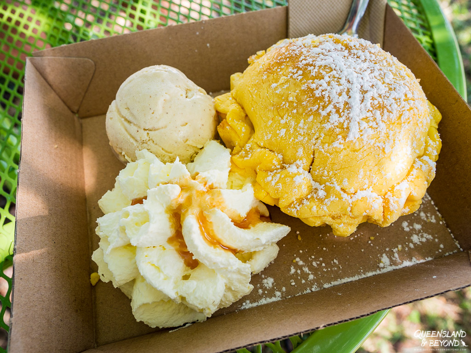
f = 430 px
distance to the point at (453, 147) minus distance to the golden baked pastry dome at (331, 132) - 0.034 m
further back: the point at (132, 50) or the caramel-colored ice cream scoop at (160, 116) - the point at (132, 50)
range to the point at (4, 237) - 0.244 m
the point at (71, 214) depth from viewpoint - 0.244 m
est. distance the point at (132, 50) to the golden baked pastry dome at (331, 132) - 0.145 m
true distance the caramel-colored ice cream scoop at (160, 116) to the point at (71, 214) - 0.079 m
